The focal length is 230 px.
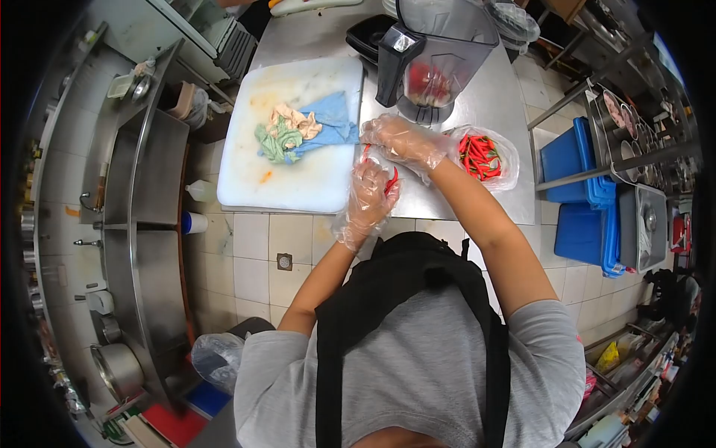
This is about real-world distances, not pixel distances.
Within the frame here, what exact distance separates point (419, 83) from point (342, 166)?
0.243 m

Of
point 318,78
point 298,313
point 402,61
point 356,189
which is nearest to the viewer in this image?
point 402,61

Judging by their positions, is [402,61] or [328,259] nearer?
[402,61]

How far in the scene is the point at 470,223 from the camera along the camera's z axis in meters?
0.317

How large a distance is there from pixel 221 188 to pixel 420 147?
1.570 ft

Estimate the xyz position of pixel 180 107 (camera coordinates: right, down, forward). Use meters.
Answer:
(-1.073, -0.694, 0.898)

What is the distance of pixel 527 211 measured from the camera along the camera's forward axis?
17.57 inches

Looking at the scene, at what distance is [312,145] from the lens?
0.454m

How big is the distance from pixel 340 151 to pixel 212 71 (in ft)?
4.754

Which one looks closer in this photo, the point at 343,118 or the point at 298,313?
the point at 298,313

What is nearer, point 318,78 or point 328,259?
point 328,259

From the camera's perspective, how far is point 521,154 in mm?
444

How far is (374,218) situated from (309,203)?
0.463ft

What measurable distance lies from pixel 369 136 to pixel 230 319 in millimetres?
1707

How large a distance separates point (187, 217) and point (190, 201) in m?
0.113

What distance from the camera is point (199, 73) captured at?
96.9cm

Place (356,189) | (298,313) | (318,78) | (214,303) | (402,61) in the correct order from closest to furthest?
1. (402,61)
2. (298,313)
3. (356,189)
4. (318,78)
5. (214,303)

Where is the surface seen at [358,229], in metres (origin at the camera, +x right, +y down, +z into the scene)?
(-0.006, 0.010, 0.434)

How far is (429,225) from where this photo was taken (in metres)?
1.347

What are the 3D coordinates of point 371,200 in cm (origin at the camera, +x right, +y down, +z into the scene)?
(1.8, -4.3, 41.7)

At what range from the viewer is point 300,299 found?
391mm

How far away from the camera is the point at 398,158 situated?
0.413 metres

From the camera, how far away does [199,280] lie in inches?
60.40
